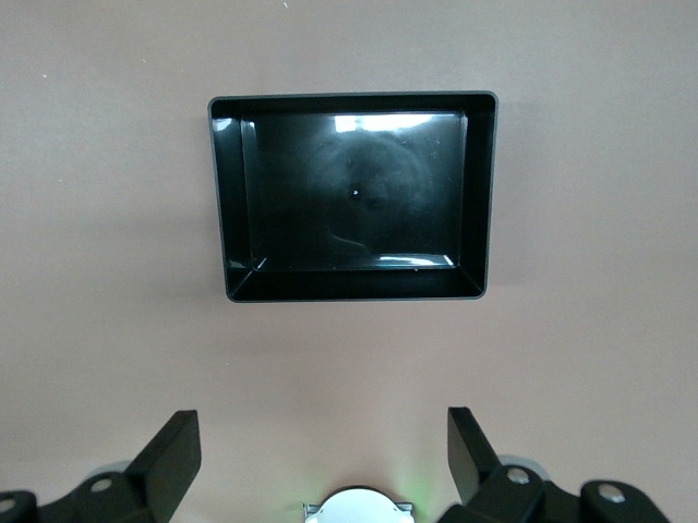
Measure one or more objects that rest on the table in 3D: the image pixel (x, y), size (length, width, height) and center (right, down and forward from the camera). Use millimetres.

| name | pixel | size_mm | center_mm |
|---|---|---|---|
| black plastic tray | [345, 196] | [331, 248, 84] | [7, -83, 547] |

